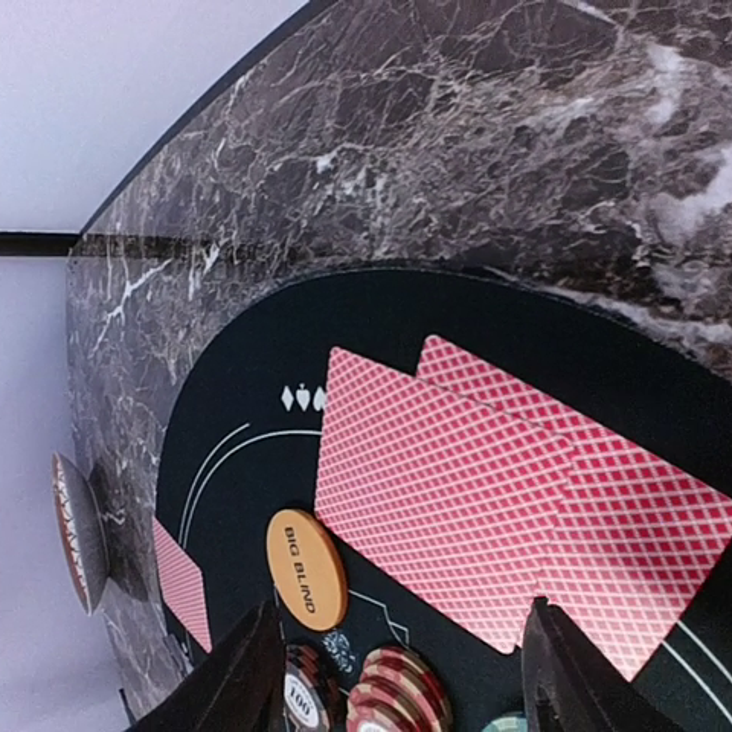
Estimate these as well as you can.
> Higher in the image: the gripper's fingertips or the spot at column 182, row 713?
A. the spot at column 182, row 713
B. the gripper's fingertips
B
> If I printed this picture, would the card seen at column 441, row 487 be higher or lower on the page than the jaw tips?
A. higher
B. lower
A
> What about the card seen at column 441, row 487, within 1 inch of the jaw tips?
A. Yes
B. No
B
